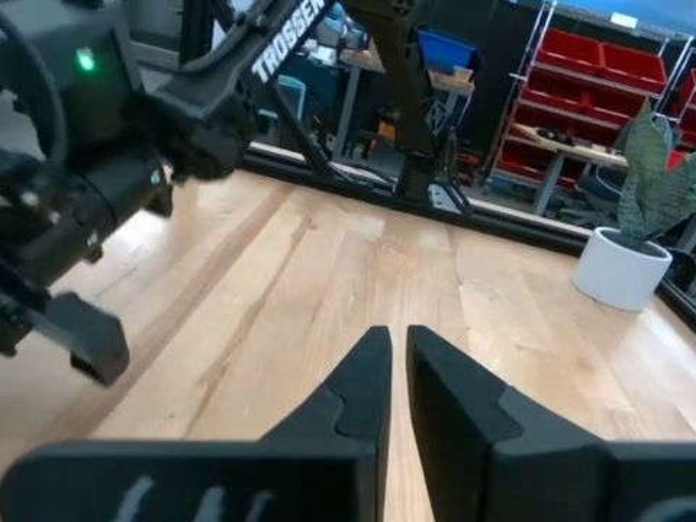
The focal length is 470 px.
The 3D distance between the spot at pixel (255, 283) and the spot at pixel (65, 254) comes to 19.2 centimetres.
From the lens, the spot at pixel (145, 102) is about 27.5 centimetres away.
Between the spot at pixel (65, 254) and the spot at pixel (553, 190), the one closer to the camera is the spot at pixel (65, 254).
